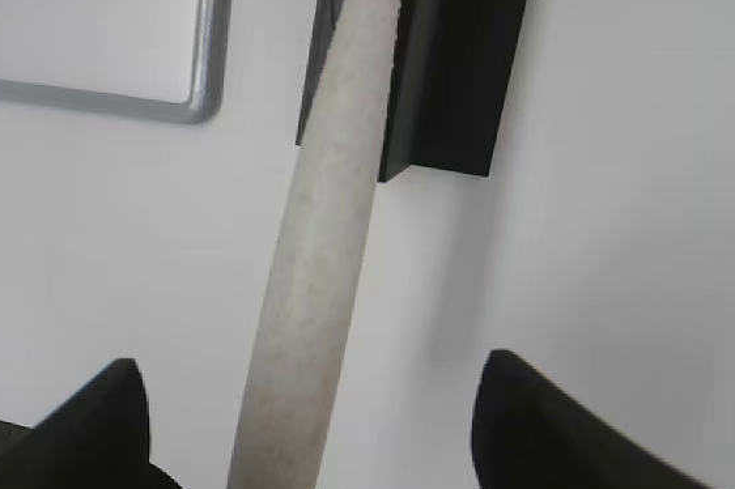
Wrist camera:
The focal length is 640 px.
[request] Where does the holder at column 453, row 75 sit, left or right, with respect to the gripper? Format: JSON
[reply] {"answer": "right"}
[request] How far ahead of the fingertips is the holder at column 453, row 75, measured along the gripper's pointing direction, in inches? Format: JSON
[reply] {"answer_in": 6}
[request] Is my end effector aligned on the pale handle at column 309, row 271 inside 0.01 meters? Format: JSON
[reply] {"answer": false}
